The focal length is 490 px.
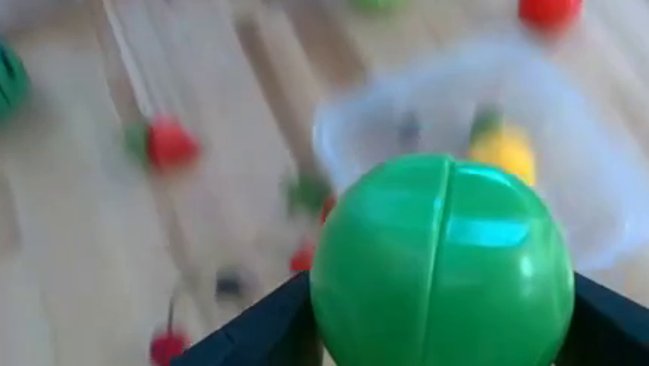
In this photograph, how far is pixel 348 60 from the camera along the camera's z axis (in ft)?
1.33

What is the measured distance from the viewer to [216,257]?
0.34 metres

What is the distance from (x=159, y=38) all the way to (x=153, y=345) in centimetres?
24.3

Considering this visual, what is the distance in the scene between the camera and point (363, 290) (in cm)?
7.6

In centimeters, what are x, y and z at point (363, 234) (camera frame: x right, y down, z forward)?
(0.7, 0.8, 7.9)

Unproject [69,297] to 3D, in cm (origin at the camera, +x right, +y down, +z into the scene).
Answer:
(-15.9, 7.3, 32.7)

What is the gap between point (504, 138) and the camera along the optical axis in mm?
336

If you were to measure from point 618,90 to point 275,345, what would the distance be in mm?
431

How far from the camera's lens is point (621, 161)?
1.201ft

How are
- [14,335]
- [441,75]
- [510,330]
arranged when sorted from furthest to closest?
[441,75] → [14,335] → [510,330]

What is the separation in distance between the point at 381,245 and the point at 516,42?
40.1 centimetres

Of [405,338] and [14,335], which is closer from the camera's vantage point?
[405,338]

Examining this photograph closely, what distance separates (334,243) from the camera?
0.08 m

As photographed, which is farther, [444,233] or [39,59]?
[39,59]

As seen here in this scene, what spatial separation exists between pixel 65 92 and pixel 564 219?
0.39 meters

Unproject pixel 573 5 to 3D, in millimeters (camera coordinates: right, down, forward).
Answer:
(214, -153, 400)

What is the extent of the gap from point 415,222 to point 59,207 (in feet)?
1.11

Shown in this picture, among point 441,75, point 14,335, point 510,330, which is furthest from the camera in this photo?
point 441,75

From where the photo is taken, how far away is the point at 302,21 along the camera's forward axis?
0.42 metres

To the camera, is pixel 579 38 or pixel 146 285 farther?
pixel 579 38

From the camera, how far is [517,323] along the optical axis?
0.232ft

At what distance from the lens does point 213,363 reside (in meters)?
0.07

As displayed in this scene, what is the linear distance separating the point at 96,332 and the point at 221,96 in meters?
0.18
